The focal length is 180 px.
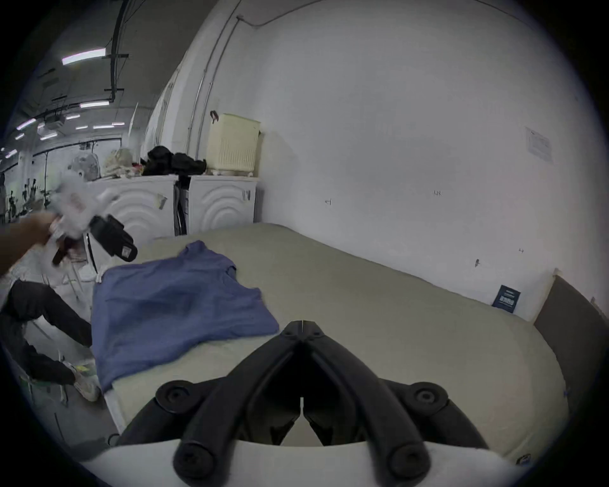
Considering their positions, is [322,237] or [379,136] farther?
[322,237]

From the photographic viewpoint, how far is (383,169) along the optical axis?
2.988 ft

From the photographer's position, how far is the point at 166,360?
0.804ft

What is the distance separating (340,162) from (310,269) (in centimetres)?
72.5

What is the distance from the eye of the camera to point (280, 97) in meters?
1.222

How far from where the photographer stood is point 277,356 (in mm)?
71

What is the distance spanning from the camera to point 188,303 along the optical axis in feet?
1.378

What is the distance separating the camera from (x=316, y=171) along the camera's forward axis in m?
1.169

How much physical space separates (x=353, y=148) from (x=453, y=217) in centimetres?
70.6

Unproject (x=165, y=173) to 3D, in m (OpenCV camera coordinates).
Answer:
(-0.818, -0.411, 0.798)

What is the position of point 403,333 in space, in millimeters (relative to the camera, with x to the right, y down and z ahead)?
(289, 260, 433)

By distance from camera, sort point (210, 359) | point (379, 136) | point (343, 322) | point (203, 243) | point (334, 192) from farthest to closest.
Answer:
point (334, 192)
point (379, 136)
point (203, 243)
point (343, 322)
point (210, 359)

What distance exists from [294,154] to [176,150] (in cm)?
127.1

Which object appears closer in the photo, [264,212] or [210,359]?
[210,359]

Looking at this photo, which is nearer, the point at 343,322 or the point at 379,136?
the point at 343,322

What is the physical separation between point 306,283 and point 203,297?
35.2 centimetres

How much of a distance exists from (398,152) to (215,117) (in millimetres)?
1327

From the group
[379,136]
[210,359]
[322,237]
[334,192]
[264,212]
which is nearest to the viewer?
[210,359]

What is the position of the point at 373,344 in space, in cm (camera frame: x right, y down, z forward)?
(17.4, 25.5, 39.0)

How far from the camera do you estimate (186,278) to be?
51.6 centimetres

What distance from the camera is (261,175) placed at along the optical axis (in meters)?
1.498

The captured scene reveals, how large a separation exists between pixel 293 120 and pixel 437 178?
3.621 ft

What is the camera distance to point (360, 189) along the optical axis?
101.8 centimetres
